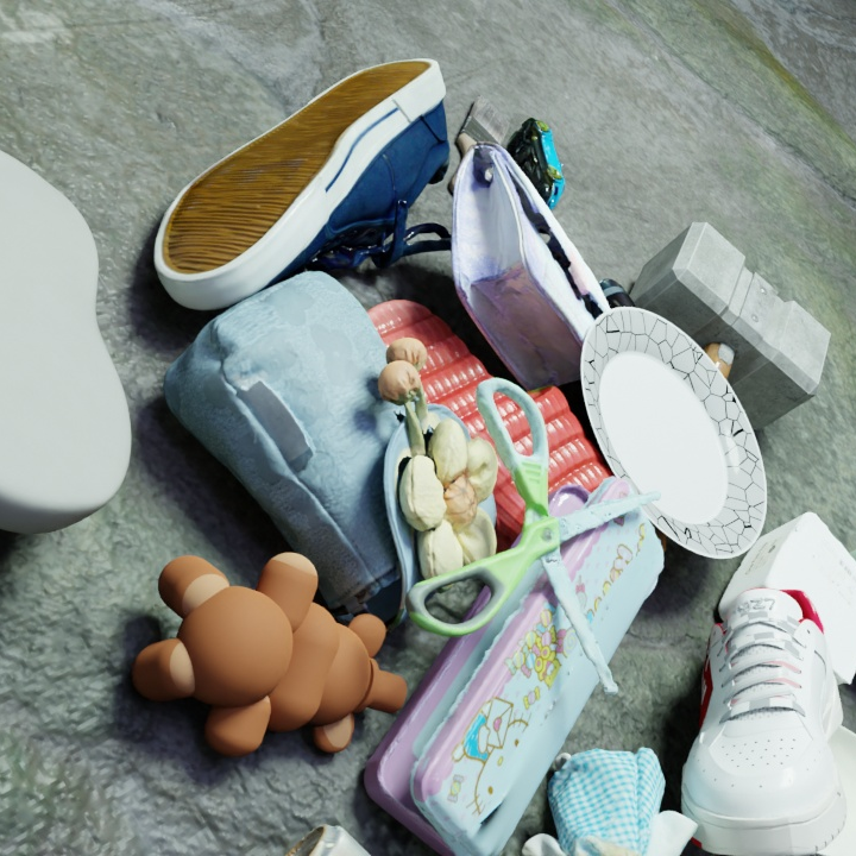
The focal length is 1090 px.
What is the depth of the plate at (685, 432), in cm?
75.5
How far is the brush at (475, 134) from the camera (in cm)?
92.2
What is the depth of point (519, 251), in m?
0.724
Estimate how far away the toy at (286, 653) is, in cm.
51.6
